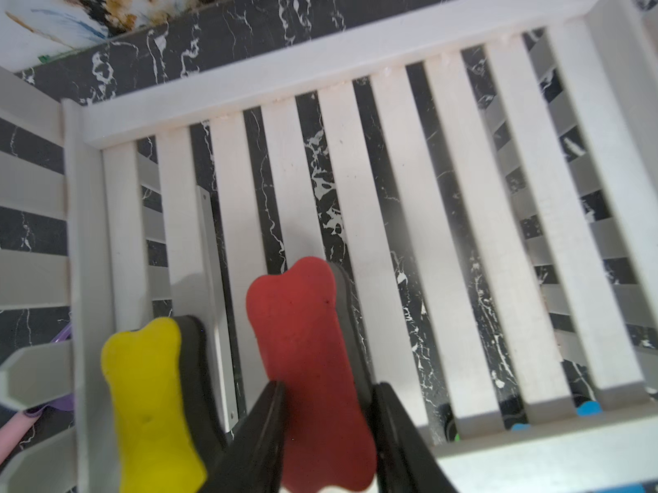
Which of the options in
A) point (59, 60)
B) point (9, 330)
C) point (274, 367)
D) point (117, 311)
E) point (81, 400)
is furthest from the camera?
point (59, 60)

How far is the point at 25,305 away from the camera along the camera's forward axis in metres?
0.11

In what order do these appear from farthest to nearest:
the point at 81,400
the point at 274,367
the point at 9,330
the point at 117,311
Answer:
the point at 9,330 → the point at 117,311 → the point at 81,400 → the point at 274,367

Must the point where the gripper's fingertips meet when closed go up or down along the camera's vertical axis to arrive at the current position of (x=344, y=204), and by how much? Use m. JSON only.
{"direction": "up", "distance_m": 0.068}

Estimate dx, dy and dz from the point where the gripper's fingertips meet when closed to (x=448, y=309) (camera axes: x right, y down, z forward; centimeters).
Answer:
(5.3, -2.2, 2.9)

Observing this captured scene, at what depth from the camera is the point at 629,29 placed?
0.415ft

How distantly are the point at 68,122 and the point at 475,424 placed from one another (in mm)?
237

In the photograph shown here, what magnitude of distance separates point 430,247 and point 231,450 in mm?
105

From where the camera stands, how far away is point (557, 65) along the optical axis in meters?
0.14

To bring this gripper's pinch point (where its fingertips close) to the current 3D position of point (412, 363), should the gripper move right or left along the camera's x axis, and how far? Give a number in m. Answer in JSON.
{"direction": "right", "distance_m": 0.036}

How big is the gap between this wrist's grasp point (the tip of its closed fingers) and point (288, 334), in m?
0.03

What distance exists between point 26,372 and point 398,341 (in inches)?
5.87

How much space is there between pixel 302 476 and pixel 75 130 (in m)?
0.18

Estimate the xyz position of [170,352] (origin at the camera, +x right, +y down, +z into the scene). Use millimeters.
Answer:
(-67, 42, 118)

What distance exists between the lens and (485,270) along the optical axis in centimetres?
12.8

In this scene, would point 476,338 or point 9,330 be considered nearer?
point 476,338

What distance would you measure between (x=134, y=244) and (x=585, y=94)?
0.776 feet

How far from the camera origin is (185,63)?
0.31 metres

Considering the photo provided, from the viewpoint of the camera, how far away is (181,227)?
0.14 meters

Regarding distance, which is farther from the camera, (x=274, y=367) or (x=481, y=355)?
(x=481, y=355)

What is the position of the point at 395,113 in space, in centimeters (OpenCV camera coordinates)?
(3.4, -6.4, 13.9)

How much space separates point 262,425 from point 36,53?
515 mm

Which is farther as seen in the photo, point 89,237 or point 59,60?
point 59,60

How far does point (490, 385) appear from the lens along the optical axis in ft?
0.39

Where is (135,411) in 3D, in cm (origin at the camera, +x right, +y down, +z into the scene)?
(-7.9, 6.3, 11.4)

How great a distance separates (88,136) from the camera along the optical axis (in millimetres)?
145

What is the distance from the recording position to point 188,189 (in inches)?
5.65
